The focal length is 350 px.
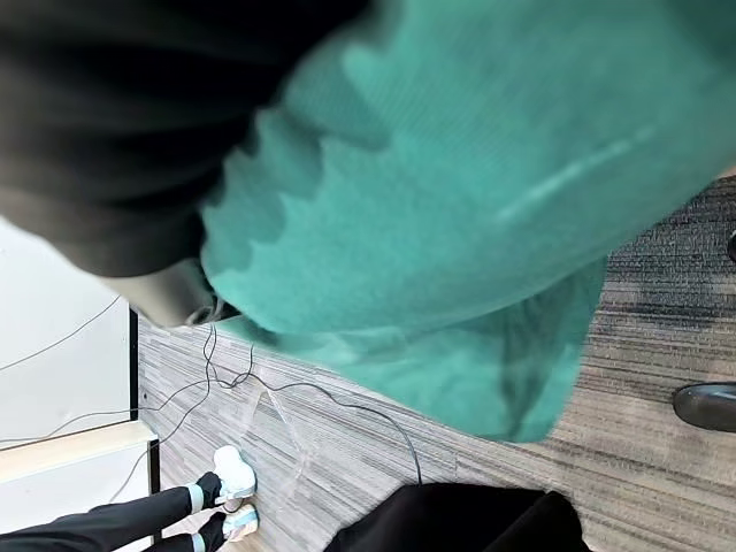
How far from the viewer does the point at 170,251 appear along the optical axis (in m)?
0.10

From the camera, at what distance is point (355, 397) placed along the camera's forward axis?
95.5cm

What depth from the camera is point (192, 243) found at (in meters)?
0.11

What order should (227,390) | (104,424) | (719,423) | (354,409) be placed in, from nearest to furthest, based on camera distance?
(719,423) → (354,409) → (227,390) → (104,424)

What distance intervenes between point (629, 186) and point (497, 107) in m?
0.03

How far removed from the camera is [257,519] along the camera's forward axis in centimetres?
124.0

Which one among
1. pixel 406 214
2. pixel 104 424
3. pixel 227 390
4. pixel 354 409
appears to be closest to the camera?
pixel 406 214

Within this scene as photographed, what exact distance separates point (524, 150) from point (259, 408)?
1.29m

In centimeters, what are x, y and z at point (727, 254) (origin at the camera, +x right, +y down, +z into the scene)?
(54.8, -5.2, 50.7)

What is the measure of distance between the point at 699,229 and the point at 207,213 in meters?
0.71

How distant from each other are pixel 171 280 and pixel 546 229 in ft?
0.36

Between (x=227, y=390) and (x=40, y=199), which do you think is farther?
(x=227, y=390)

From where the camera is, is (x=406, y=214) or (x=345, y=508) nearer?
(x=406, y=214)

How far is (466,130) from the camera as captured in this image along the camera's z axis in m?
0.07

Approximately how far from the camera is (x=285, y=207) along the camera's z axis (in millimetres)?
87

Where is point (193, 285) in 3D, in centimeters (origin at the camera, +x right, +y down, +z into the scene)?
(-5.6, -0.1, 11.7)

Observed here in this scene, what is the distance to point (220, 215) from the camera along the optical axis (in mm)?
95

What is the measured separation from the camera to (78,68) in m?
0.05

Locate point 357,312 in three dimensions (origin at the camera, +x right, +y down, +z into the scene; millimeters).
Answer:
(0, 7, 103)

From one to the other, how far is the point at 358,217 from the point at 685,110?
64 millimetres

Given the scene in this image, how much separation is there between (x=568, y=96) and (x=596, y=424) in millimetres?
728

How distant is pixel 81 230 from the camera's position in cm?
8.9

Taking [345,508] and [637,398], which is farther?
[345,508]
